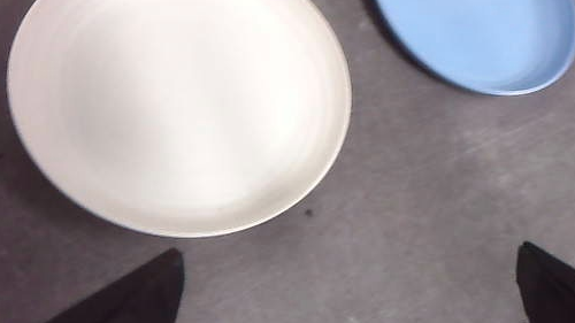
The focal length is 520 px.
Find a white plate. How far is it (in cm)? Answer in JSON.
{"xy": [178, 86], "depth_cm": 34.6}
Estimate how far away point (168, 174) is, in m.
0.32
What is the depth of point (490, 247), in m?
0.39
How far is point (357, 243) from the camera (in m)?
0.35
